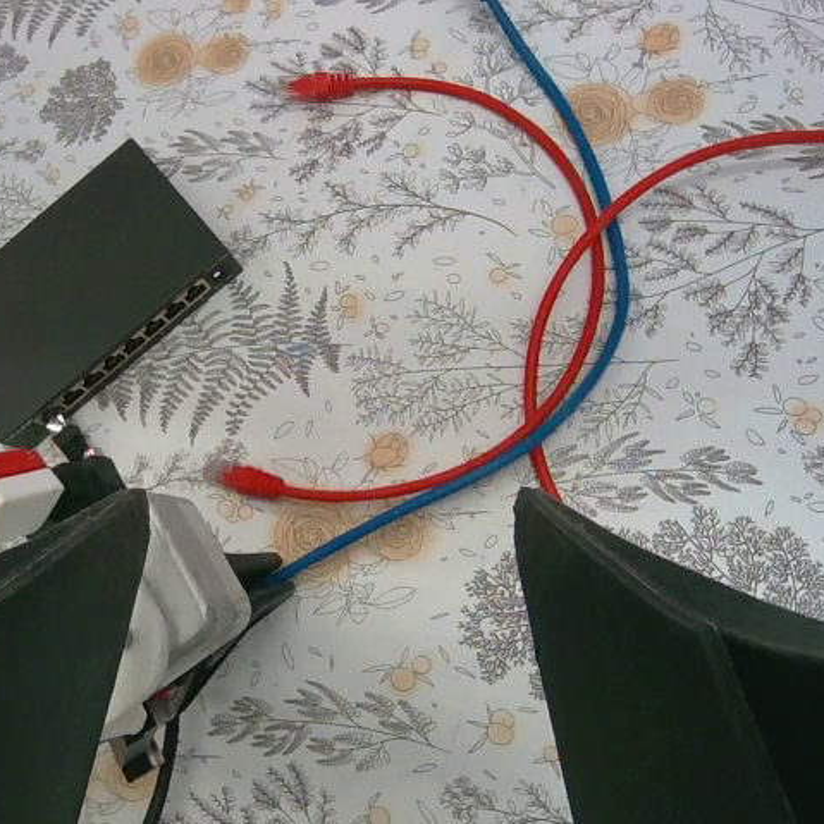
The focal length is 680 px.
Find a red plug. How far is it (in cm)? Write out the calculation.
Location: (319, 85)
Edges: (286, 86), (355, 86)
Size in the image = 355 - 286 = 69 px
Real size ≈ 4.0 cm
Distance = focal length · real size / size in the image = 680 · 4.0 / 69 = 39.4 cm
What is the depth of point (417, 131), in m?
0.38
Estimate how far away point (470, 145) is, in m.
0.37
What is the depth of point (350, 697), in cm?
31.3
